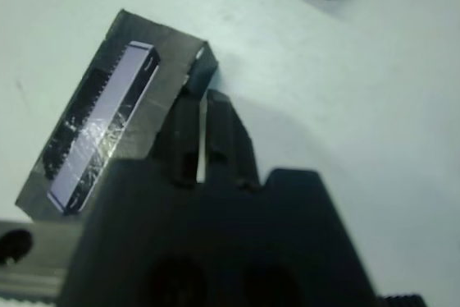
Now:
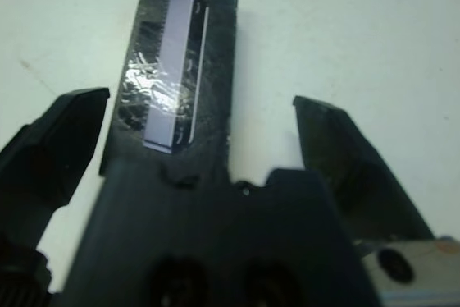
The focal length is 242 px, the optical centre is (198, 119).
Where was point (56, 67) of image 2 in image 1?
[39, 91]
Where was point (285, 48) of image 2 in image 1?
[247, 95]
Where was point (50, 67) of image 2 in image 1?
[35, 91]
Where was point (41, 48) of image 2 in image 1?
[32, 71]
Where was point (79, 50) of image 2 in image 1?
[56, 76]
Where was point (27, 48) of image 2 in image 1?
[24, 71]
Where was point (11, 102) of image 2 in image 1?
[8, 118]
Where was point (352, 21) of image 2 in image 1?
[359, 64]
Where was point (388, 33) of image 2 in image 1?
[415, 88]
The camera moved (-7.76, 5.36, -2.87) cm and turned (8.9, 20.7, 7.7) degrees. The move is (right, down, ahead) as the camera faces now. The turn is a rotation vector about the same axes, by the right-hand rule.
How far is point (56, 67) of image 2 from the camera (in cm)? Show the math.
In image 1: (39, 91)
Lens distortion: small
With the camera's turn undone = (39, 91) rotated by (-8.9, -20.7, -7.7) degrees = (-136, 164)
Disparity in x = -136 - 56 = -192 px
Pixels from centre = -136 - 198 = -334 px
Depth = (focal length * move right - pixels from centre * move ahead) / disparity = (242 * (-7.76) - (-334) * (-2.87)) / (-192) = (-1877.92 - 958.58) / (-192) = -2836.5 / (-192) = 14.8 cm
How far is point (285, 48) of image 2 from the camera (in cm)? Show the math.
In image 1: (247, 95)
Lens distortion: small
With the camera's turn undone = (247, 95) rotated by (-8.9, -20.7, -7.7) degrees = (158, 133)
Disparity in x = 158 - 285 = -127 px
Pixels from centre = 158 - 198 = -40 px
Depth = (focal length * move right - pixels from centre * move ahead) / disparity = (242 * (-7.76) - (-40) * (-2.87)) / (-127) = (-1877.92 - 114.8) / (-127) = -1992.72 / (-127) = 15.7 cm
